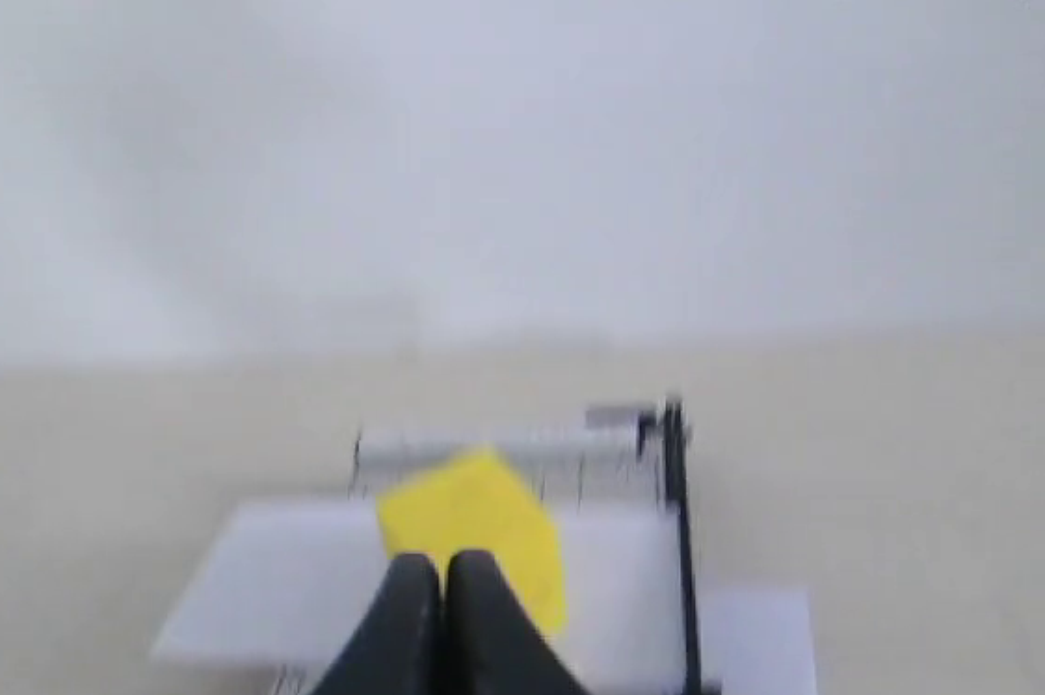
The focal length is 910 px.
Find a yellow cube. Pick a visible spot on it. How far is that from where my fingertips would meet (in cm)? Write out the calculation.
Where the fingertips would meet: pixel (443, 617), depth ~ 12.0 cm
Yellow cube: pixel (473, 502), depth ~ 40.4 cm
Ahead = object depth - fingertip depth = 40.4 - 12.0 = 28.4 cm
Right of the fingertips ~ 1.2 cm
Down from the fingertips ~ 2.5 cm
Distance = sqrt(ahead**2 + right**2 + down**2) = sqrt(28.4**2 + 1.2**2 + 2.5**2) = 28.5 cm
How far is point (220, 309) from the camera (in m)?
0.717
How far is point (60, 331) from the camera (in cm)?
76.8
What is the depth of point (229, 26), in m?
0.579
